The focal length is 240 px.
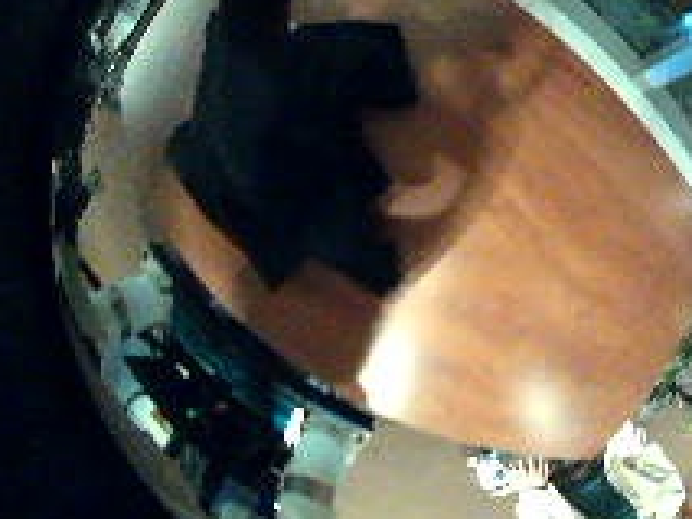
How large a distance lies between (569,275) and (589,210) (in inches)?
3.88

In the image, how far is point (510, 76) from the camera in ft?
0.667

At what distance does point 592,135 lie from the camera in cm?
17.7

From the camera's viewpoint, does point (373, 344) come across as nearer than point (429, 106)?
No

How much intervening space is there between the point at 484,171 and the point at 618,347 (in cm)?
38.0

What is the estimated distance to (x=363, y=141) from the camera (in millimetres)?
279

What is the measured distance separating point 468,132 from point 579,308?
297mm

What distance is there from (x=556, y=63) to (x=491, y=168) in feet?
0.633

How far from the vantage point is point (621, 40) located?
0.662 ft

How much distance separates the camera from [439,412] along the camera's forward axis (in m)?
0.338

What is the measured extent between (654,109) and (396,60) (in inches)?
33.37

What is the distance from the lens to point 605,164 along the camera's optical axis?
7.03 inches

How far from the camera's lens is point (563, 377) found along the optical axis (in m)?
0.269

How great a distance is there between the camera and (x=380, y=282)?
292mm

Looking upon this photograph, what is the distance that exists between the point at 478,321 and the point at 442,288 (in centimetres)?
6.6

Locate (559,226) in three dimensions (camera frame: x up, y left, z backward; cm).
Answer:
(3.1, -25.8, -22.4)

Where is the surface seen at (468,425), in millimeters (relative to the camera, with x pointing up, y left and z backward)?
(-274, -151, -333)

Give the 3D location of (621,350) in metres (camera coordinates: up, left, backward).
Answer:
(-0.197, -0.411, -0.226)

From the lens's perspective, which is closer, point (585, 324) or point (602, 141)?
point (602, 141)

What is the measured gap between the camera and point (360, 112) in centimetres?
27.3
